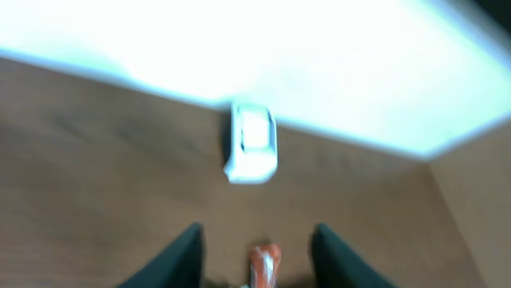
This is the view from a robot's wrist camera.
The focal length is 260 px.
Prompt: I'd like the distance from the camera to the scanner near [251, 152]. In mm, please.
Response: 458 mm

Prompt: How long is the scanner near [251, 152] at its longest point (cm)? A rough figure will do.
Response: 15 cm

